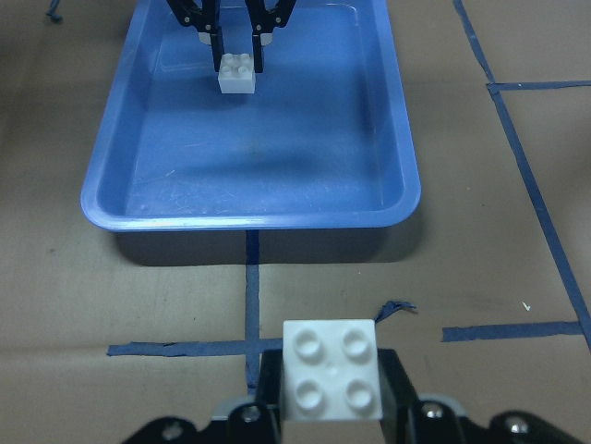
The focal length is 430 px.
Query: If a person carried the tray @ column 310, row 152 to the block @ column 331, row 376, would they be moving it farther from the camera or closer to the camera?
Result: closer
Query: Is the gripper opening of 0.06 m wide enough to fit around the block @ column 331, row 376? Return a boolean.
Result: true
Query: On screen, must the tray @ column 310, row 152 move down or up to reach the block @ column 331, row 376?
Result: down
